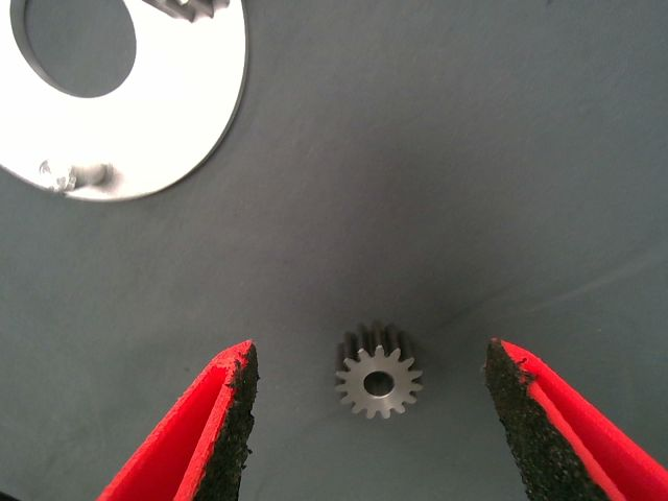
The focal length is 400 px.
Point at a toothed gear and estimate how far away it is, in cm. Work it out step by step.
Location: (377, 360)
Endpoints: (379, 324), (379, 412)
Size in pixels = 412 - 324 = 88 px
Actual size ≈ 4.3 cm
Distance from the camera = focal length * actual size / size in pixels = 400 * 4.3 / 88 = 19.5 cm
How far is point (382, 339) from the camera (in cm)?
19.7
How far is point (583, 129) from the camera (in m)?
0.176
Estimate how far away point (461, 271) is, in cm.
19.9
